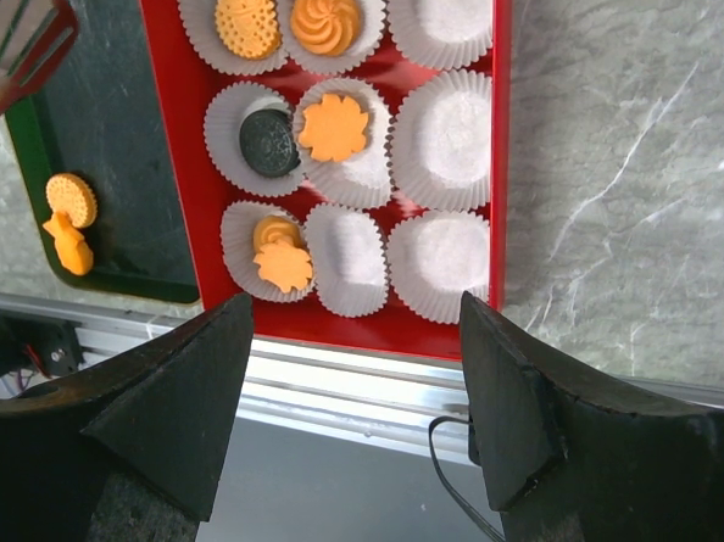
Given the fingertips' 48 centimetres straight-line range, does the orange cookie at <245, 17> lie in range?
yes
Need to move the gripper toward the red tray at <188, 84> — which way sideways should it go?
left
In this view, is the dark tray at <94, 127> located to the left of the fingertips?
yes
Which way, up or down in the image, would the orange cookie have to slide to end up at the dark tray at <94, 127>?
down
